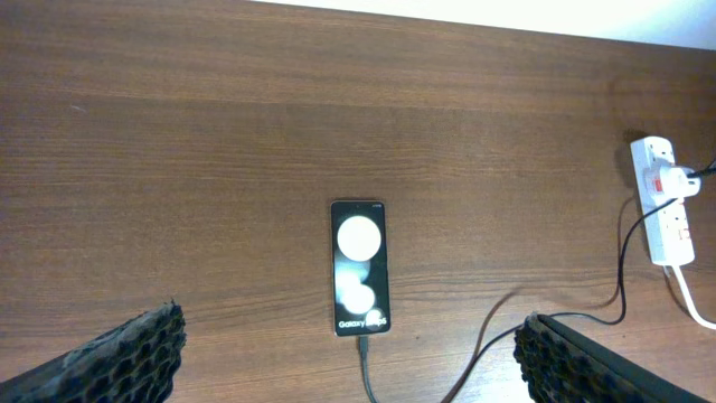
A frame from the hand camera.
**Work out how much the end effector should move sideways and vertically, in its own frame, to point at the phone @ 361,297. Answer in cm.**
right: 0.4 cm / down: 23.1 cm

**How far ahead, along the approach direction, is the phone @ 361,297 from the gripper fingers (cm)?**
28.1 cm

